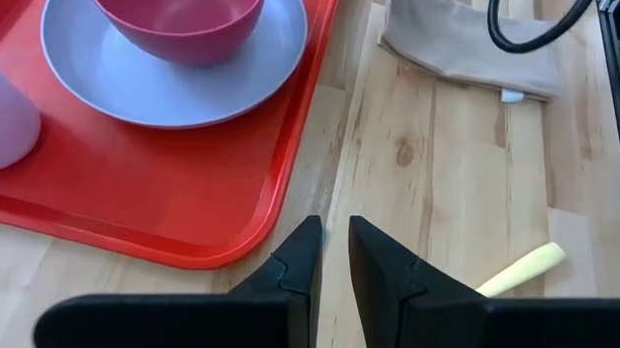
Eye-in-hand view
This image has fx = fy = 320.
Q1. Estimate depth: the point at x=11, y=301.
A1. About 24.5 centimetres.

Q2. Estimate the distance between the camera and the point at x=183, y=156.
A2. About 30.3 centimetres.

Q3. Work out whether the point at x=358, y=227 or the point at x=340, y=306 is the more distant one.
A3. The point at x=340, y=306.

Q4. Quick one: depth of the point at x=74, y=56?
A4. About 31.0 centimetres.

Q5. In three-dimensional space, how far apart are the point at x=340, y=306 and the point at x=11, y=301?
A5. About 25.9 centimetres.

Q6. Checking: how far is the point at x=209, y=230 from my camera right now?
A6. About 27.9 centimetres.

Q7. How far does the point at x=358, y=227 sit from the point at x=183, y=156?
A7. About 24.8 centimetres.

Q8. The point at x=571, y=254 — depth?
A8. About 31.1 centimetres.

